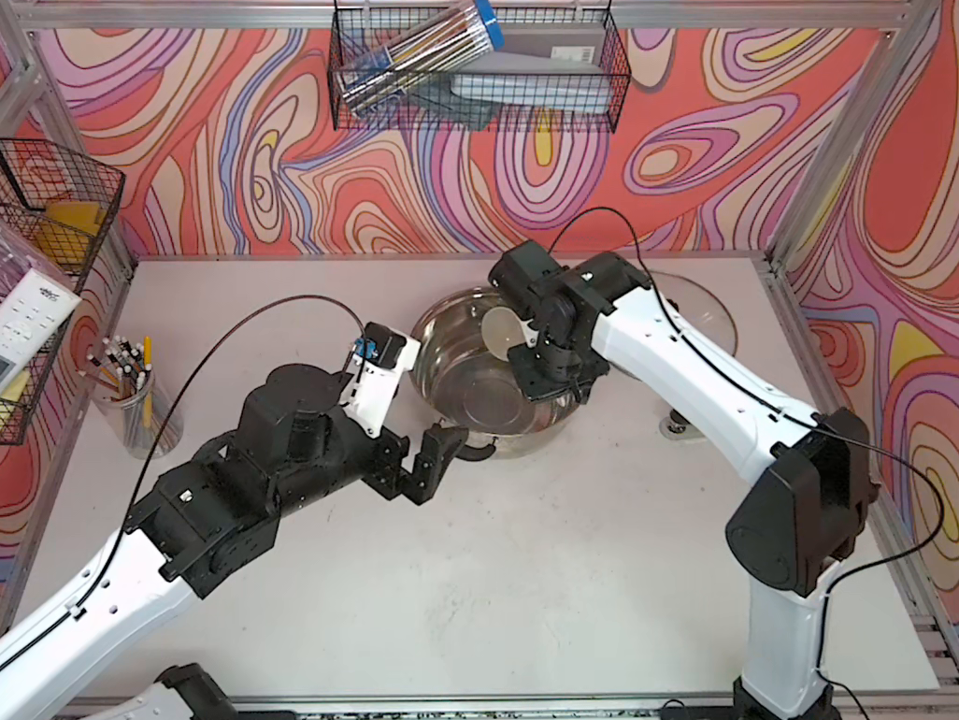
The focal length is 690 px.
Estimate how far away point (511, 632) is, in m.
0.835
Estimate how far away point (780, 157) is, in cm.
111.7
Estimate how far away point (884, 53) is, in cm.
95.4
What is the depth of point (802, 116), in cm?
106.6
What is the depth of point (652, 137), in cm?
109.1
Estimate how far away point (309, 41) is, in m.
0.967
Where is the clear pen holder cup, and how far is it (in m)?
(122, 381), 0.874 m
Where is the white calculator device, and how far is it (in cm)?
(30, 317), 69.4 cm
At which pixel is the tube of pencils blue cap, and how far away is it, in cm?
(368, 85), 82.2 cm
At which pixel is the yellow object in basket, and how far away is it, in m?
(65, 229), 0.791 m
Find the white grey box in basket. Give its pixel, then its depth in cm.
(536, 65), 89.7 cm
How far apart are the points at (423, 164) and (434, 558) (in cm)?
61.7
